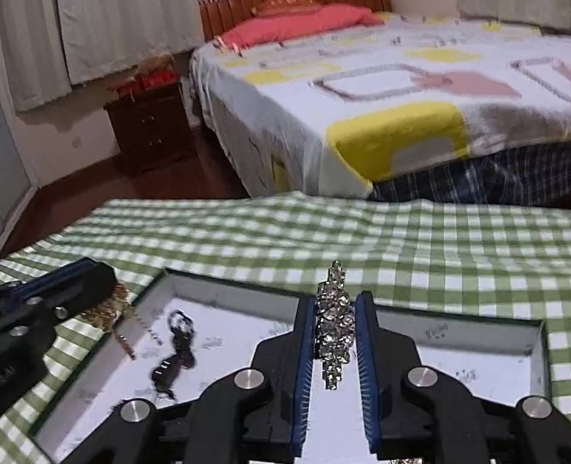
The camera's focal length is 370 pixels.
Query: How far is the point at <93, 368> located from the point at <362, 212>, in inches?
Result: Around 13.6 in
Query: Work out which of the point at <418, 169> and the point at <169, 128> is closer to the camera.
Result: The point at <418, 169>
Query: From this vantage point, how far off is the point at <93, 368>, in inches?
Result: Around 10.7 in
